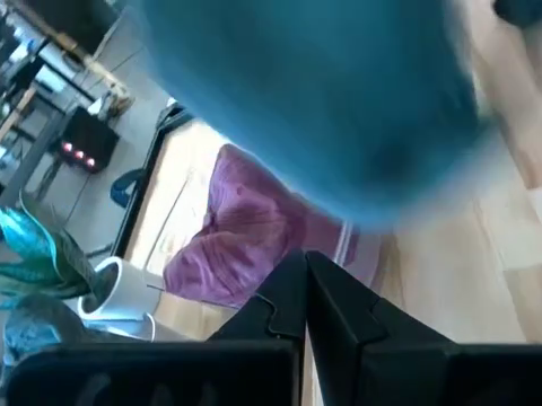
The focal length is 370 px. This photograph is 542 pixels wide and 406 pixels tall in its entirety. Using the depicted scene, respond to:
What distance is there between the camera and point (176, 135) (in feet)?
3.03

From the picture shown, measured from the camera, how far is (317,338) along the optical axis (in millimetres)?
87

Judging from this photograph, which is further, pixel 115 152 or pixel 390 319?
pixel 115 152

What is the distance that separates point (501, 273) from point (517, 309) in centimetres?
3.4

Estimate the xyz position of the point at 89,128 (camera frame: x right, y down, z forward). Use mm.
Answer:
(-1771, -734, 3590)

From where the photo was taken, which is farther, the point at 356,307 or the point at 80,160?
the point at 80,160

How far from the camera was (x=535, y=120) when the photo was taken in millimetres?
363

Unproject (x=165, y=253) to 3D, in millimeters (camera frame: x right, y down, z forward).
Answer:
(-186, 89, 648)

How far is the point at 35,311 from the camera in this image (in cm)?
42.0

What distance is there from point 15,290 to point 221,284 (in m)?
0.28

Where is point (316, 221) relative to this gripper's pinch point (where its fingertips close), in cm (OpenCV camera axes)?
(3.4, -0.1, 25.8)

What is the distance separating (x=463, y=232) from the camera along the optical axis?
35.8 cm

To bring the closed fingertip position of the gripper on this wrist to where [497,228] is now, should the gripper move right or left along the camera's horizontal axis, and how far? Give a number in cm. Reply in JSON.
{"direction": "right", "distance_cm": 20.4}

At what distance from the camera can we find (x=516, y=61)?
1.356 feet

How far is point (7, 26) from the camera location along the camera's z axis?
3.63 meters

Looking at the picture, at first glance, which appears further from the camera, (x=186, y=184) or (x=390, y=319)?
(x=186, y=184)

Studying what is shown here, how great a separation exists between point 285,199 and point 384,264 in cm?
12.9

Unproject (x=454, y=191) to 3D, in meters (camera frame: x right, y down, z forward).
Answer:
(0.198, -0.013, 0.390)

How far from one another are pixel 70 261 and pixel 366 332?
1.691ft

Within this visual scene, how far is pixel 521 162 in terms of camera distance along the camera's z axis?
365mm

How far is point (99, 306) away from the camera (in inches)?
21.14

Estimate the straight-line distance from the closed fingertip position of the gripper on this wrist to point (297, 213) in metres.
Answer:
0.25

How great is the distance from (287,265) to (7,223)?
0.53 meters

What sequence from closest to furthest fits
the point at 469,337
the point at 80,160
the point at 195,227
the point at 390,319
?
the point at 390,319, the point at 469,337, the point at 195,227, the point at 80,160

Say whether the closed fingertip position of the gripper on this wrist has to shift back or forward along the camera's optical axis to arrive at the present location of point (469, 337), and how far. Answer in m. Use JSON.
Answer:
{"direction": "forward", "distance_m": 0.195}

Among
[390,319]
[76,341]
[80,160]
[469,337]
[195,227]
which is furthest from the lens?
[80,160]

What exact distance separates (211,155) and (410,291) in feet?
1.67
